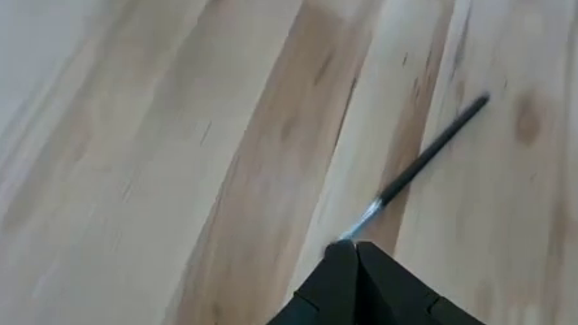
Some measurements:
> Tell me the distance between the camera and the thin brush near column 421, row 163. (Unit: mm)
The camera is 216mm from the thin brush near column 421, row 163.
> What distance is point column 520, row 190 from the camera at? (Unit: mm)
About 229mm.
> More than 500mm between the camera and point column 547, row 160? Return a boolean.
false
